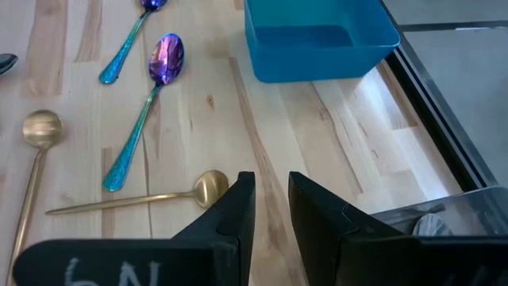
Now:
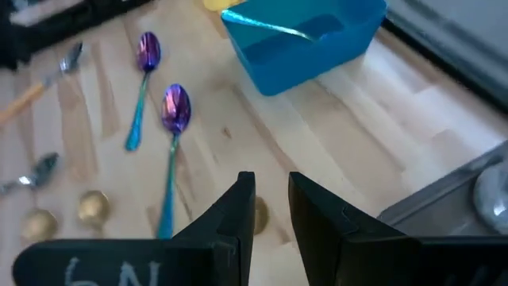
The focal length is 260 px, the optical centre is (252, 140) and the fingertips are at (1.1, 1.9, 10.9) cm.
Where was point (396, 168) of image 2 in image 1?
[356, 188]
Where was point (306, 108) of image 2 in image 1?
[294, 107]
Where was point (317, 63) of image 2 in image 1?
[317, 68]
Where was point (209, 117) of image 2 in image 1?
[197, 81]
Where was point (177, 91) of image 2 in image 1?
[174, 42]
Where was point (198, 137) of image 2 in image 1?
[180, 95]
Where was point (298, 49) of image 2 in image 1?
[305, 49]
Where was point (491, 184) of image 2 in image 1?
[429, 227]
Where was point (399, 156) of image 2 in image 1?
[361, 179]
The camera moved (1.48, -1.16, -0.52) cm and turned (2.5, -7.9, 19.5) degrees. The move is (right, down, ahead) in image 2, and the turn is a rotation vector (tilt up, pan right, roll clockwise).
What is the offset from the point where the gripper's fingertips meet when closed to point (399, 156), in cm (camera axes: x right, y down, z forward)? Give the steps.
In image 1: (361, 179)
Lens distortion: small
Corrected for the turn = (361, 179) rotated by (-2.5, 7.9, -19.5) degrees = (416, 146)
Disparity in x = 416 − 399 = 17 px
Pixels from centre = 416 − 252 = 164 px
Depth = (focal length × move right − pixels from centre × move ahead) / disparity = (260 × 1.48 − 164 × (-0.52)) / 17 = (384.8 − (-85.28)) / 17 = 470.08 / 17 = 27.7 cm
Right of the camera ≈ 15.9 cm
Down from the camera ≈ 1.8 cm
Offset = (right, down, depth) − fingertips = (15.9, 1.8, 27.7) − (1.1, 1.9, 10.9) = (14.8, -0.1, 16.8) cm
Between the fingers? no
